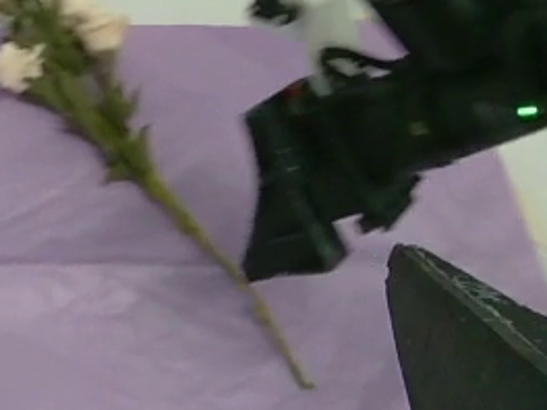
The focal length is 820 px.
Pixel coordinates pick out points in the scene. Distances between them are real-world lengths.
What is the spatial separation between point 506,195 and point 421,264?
2.035ft

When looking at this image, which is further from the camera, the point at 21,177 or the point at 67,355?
the point at 21,177

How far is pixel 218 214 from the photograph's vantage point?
0.647 metres

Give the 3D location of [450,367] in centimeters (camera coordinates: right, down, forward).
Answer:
(2.5, 2.4, 12.3)

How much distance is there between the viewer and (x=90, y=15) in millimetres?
693

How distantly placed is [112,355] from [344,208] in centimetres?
20.4

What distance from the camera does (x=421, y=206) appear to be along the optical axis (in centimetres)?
70.4

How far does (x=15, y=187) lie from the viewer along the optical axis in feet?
2.018

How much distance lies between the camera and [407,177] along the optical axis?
0.461m

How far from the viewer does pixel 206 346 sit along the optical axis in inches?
22.80

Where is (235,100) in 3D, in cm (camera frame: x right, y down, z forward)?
(-3.5, -9.3, 72.0)

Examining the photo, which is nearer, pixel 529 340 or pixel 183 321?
pixel 529 340

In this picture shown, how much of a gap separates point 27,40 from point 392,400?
1.351ft

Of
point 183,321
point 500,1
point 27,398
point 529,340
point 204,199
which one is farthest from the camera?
point 204,199

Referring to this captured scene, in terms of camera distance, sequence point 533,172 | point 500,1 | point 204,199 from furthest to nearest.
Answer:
point 533,172
point 204,199
point 500,1

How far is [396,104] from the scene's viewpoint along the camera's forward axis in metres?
0.430

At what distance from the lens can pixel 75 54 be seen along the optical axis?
0.674 metres

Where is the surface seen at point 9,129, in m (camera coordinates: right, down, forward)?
(-0.216, -0.062, 0.645)

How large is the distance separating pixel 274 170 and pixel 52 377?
0.219m

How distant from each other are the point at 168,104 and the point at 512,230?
1.018ft

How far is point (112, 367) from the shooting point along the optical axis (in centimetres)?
55.3

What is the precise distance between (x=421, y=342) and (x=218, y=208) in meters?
0.518

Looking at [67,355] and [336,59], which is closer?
[336,59]
